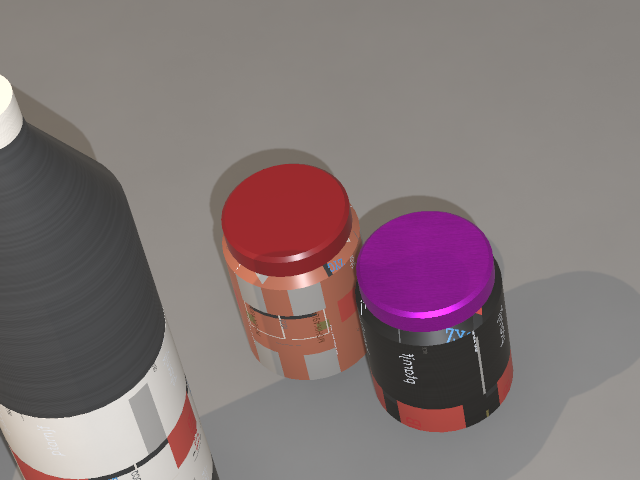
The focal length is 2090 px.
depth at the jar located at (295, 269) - 102 cm
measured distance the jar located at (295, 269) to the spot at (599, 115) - 25 cm
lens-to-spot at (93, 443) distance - 92 cm
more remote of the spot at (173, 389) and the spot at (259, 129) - The spot at (259, 129)
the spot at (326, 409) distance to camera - 108 cm
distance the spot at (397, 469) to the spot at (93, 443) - 19 cm
